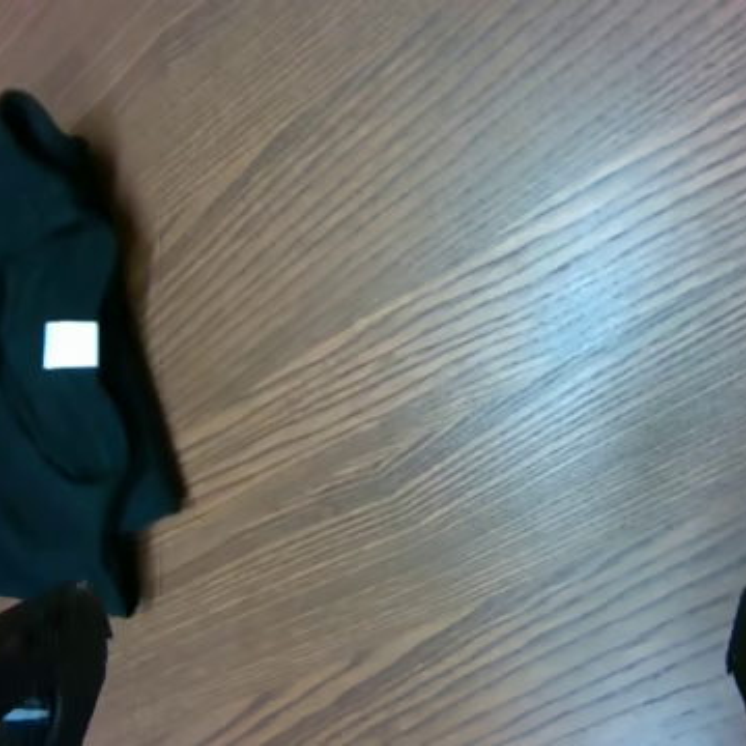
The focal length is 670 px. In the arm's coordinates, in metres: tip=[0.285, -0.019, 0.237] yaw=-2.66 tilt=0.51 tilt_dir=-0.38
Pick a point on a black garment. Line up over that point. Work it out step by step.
Black garment: at (54, 458)
Spot straight below the gripper: (592, 420)
Offset right in the picture ≈ -0.332 m
Offset up in the picture ≈ -0.041 m
Picture right, in the arm's axes = (cos(yaw), sin(yaw)) = (cos(-2.66), sin(-2.66)) = (-0.886, -0.463)
Picture up, in the arm's axes = (-sin(yaw), cos(yaw)) = (0.463, -0.886)
Move = offset right × picture right + offset up × picture up = -0.332 × (-0.886, -0.463) + (-0.041) × (0.463, -0.886) = (0.275, 0.190) m
Target = tip + move = (0.285, -0.019) + (0.275, 0.190) = (0.560, 0.171) m
Length of the move = √(0.275² + 0.190²) = 0.334 m
Lined up already (within 0.02 m)? 0.334 ≥ 0.02, so no
